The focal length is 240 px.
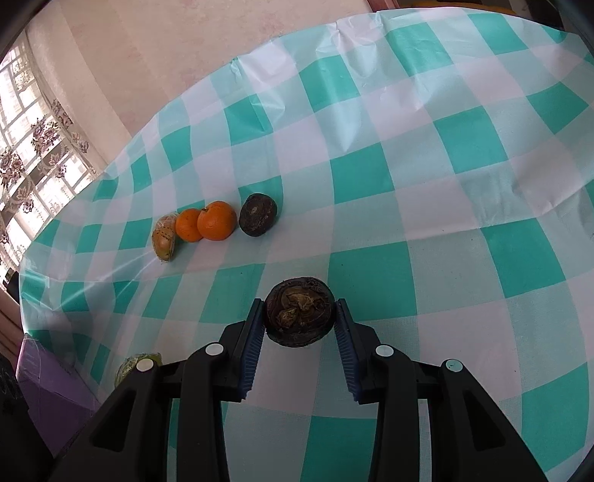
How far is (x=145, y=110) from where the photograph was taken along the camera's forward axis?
633 mm

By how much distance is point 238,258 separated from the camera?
22.1cm

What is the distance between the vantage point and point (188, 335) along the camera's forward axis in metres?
0.179

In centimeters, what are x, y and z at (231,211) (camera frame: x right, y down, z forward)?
(-7.0, -3.2, 24.8)

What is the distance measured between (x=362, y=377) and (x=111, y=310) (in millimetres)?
390

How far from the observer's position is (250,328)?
93mm

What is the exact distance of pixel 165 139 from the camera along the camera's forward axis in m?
0.291

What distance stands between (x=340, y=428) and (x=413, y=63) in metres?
0.300

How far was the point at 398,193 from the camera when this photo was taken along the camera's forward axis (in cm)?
18.4

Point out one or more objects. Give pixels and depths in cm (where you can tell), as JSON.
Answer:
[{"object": "purple box", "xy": [42, 380]}, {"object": "film-wrapped pear", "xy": [164, 236]}, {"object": "dark brown fruit", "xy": [298, 316], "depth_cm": 10.7}]

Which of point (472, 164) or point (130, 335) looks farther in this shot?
point (130, 335)

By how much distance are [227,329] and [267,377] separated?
0.192 feet

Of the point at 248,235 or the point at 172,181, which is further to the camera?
the point at 172,181

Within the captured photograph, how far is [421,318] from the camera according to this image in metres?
0.113

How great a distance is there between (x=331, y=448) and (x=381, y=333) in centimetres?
7.1

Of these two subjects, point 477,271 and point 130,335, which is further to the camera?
point 130,335

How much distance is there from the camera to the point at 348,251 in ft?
0.556

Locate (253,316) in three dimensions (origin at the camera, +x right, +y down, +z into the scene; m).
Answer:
(-0.020, 0.034, 0.102)
